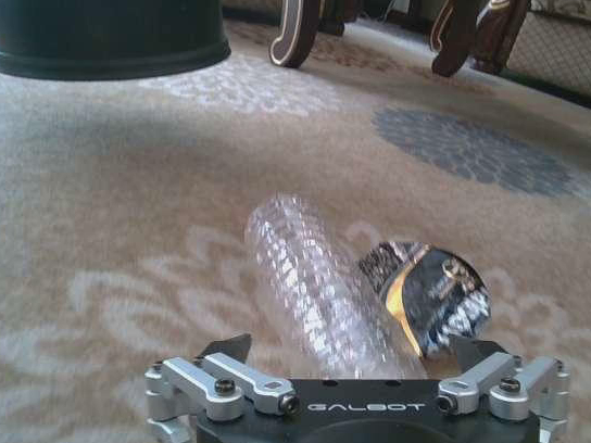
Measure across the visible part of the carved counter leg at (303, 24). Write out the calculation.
Real size ~ 7.9 cm
Endpoints: (282, 20), (317, 28)
Apparent size = sqrt((317 - 282)**2 + (28 - 20)**2) = 36 px
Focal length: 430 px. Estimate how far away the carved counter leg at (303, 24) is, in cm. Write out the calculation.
Depth = focal length * real size / apparent size = 430 * 7.9 / 36 = 94.4 cm
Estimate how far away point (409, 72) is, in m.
1.333
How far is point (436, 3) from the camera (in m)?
2.646
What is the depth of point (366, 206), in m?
0.458
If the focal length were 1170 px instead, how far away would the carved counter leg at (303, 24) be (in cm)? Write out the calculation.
Depth = focal length * real size / apparent size = 1170 * 7.9 / 36 = 256.8 cm
